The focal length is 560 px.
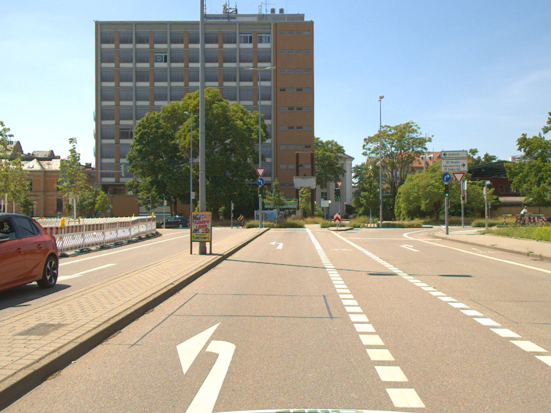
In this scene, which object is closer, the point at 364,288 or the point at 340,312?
the point at 340,312

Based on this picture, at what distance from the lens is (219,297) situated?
9.98 metres

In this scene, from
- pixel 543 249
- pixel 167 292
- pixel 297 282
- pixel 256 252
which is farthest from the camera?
pixel 543 249

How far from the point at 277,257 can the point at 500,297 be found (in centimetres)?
910

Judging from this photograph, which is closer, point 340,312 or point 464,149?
point 340,312

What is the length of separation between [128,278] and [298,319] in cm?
472

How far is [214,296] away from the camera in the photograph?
32.6 ft

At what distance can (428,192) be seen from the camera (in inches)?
2815

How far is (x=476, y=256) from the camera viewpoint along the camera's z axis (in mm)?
20058

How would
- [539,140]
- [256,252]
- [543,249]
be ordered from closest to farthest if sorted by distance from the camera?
1. [256,252]
2. [543,249]
3. [539,140]

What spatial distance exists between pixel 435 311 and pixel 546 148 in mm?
76872

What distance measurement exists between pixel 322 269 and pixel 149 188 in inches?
2611

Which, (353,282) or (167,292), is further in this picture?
(353,282)

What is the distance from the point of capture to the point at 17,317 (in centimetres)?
728

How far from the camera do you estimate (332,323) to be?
7.73 metres

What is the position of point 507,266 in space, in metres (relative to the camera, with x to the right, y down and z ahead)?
(6.87, 1.71, 16.29)

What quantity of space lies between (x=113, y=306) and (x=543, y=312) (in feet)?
21.7

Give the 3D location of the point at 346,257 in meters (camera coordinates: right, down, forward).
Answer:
(2.41, 1.66, 18.85)

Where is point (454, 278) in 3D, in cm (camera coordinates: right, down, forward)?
(433, 166, 1333)

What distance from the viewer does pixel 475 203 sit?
242 ft

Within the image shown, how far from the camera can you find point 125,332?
709 centimetres

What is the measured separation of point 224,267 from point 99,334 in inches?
341

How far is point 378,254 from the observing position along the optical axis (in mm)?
20442
